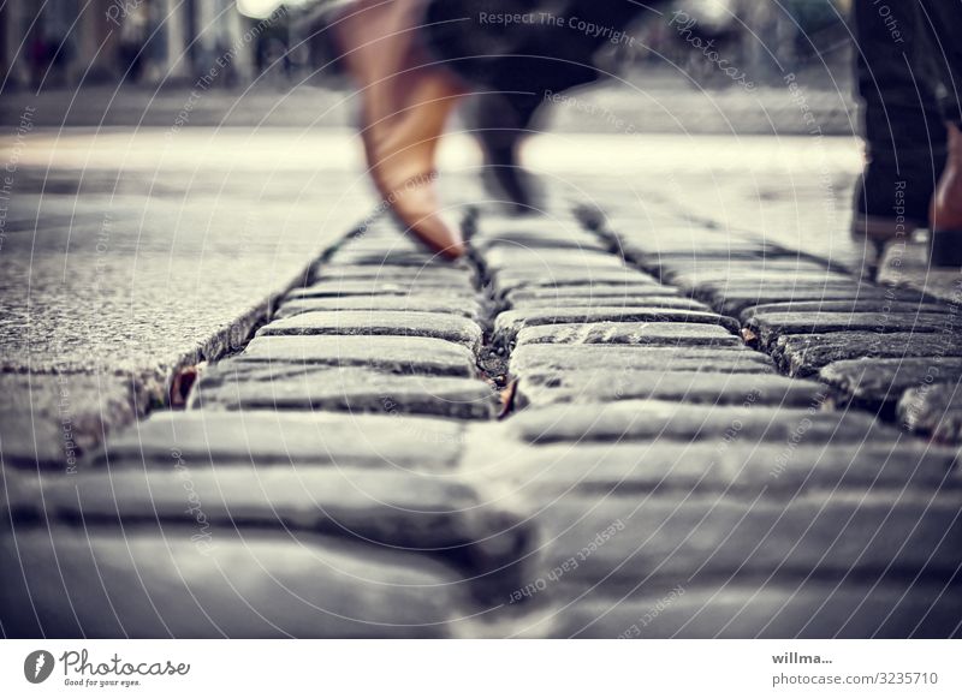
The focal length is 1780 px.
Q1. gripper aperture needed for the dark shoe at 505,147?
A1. 8 centimeters.

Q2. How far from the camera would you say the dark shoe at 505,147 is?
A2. 254 centimeters.

